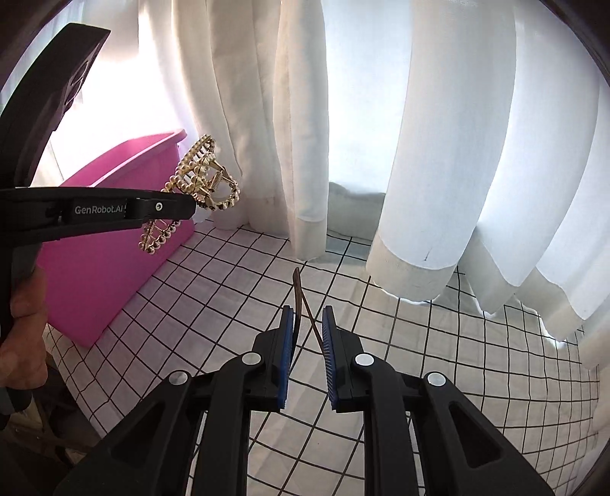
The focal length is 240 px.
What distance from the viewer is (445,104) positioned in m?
0.13

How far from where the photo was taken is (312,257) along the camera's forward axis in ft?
1.12

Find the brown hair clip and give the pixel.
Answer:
(300, 301)

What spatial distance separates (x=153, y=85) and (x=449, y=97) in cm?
40.4

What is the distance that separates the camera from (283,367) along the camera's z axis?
74 millimetres

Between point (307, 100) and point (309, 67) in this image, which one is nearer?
point (309, 67)

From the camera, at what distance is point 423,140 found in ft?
0.54

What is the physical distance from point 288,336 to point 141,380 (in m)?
0.26

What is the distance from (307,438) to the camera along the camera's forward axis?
180mm

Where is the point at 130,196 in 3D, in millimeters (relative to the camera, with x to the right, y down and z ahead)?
(-90, -32, 92)

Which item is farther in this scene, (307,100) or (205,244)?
(205,244)

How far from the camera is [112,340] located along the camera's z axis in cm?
24.0

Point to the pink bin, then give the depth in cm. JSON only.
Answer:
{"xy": [114, 237], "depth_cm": 23.0}

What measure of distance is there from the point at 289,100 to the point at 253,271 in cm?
23.0

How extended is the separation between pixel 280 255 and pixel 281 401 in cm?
29.6

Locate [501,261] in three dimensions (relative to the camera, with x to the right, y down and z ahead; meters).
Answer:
(0.254, 0.003, 0.229)

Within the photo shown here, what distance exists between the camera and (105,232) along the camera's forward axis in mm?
215

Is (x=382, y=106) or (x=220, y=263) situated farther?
(x=220, y=263)

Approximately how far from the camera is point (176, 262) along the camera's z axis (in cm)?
34.7
